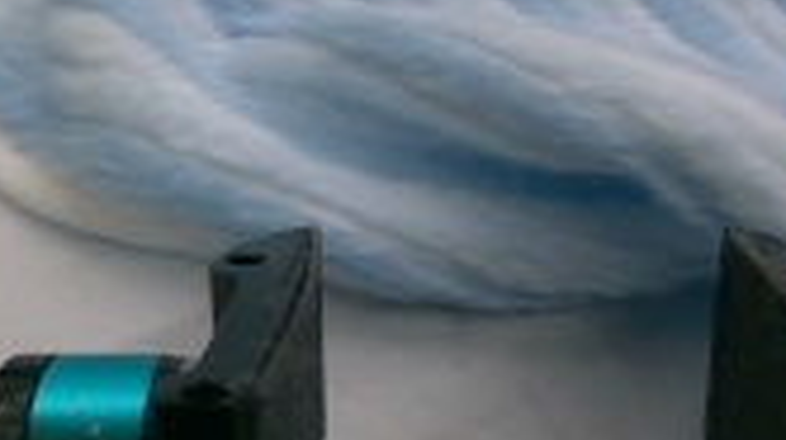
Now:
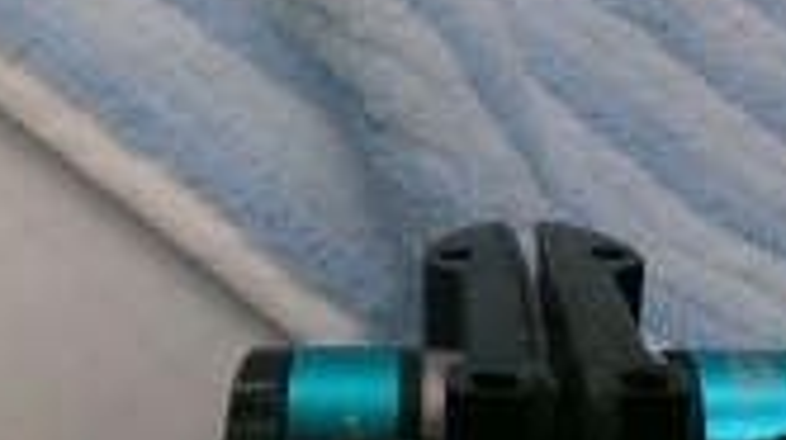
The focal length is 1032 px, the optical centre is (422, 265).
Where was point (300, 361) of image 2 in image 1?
on the gripper
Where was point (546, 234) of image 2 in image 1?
on the gripper
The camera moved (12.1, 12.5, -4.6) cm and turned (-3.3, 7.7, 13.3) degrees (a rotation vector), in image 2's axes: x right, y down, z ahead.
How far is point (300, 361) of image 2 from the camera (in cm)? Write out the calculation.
Same point in image 1: it moves with the camera, so can't triangulate
Depth by eye ≈ 8.3 cm
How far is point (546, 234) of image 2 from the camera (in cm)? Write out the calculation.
Same point in image 1: it moves with the camera, so can't triangulate
Depth by eye ≈ 10.0 cm
